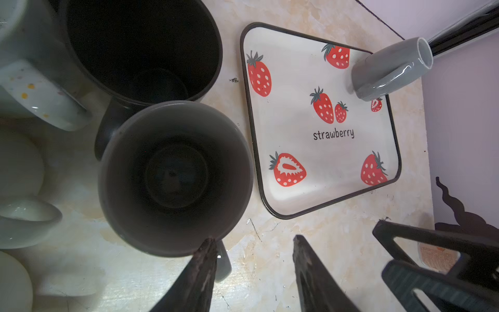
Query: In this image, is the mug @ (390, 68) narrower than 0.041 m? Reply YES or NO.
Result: NO
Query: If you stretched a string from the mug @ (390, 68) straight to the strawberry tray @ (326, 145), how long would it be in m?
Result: 0.167
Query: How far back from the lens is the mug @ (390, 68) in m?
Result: 0.302
